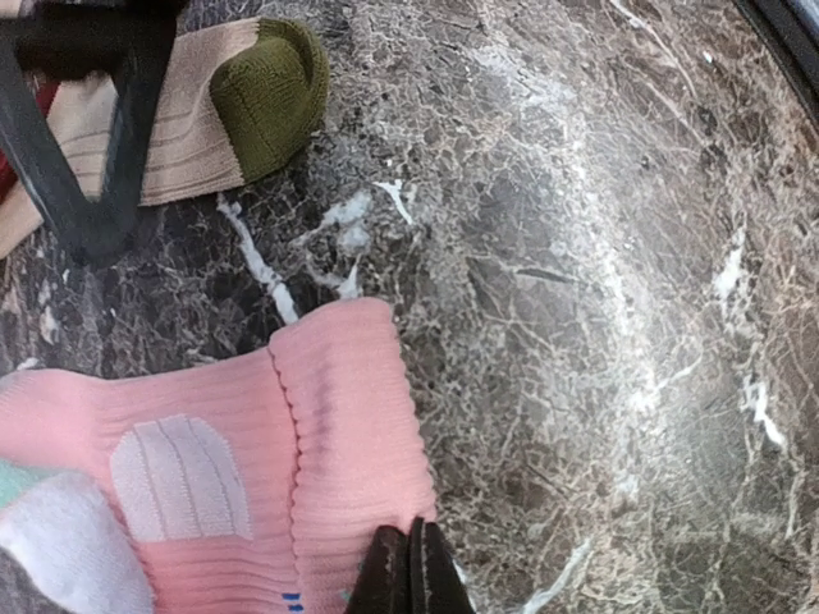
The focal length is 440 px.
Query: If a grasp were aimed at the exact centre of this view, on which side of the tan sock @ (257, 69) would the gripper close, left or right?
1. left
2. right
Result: 2.
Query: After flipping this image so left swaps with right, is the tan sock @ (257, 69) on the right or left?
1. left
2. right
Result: 2.
